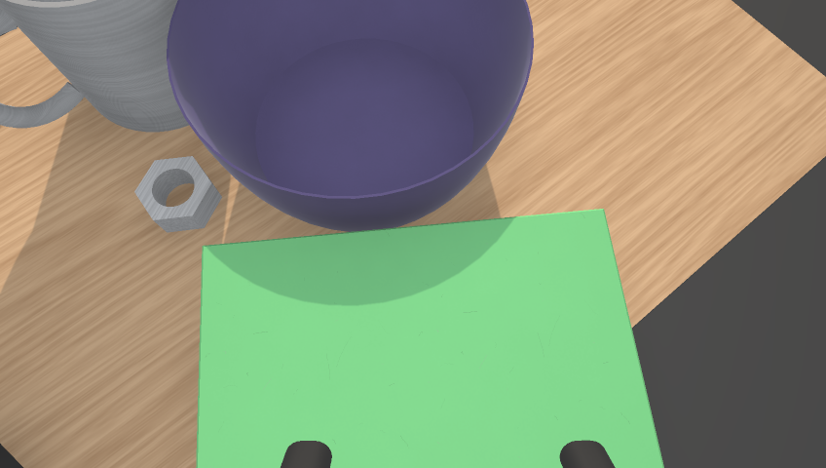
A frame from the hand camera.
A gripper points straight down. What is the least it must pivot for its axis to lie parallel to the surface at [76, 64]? ~0 degrees
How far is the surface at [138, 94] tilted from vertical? ~0 degrees
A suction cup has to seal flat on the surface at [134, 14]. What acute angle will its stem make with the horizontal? ~0 degrees
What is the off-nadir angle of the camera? ~20 degrees
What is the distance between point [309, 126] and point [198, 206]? ~2.8 inches
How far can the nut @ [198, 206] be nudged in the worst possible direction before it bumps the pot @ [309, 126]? ~0.7 inches
